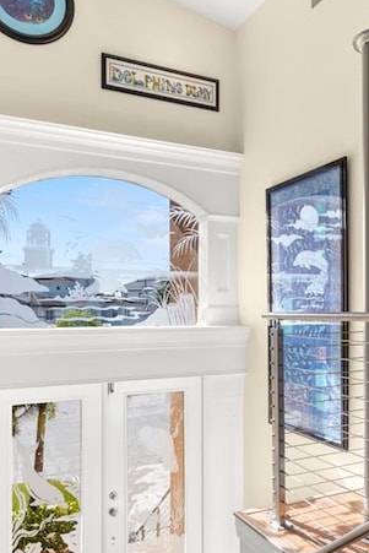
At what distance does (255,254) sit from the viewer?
435cm

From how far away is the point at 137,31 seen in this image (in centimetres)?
440

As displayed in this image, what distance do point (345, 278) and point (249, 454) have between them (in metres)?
1.87

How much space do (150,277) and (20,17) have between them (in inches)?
78.3

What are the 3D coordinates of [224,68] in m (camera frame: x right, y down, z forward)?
(0.35, -1.68, 4.69)

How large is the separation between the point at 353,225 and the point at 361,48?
998 millimetres

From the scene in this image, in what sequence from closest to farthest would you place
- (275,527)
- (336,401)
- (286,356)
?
1. (275,527)
2. (336,401)
3. (286,356)

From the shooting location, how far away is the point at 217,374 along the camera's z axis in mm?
4420

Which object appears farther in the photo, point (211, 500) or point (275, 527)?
point (211, 500)

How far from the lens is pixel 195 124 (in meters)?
4.57

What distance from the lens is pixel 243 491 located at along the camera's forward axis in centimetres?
440

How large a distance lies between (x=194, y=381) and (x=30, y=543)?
162cm

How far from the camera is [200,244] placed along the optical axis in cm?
460

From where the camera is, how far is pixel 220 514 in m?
4.37

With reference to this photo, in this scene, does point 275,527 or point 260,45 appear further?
point 260,45

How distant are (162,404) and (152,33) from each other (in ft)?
9.28

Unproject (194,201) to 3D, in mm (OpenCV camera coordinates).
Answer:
(94, -582, 4516)

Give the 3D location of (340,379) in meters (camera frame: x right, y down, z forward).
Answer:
(0.93, 0.61, 3.25)

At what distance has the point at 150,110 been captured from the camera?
443 centimetres

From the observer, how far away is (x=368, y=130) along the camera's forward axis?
2.48m

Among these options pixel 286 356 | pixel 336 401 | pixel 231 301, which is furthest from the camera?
pixel 231 301

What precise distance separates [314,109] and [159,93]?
1.36 metres

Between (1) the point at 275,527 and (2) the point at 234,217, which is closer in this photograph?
(1) the point at 275,527
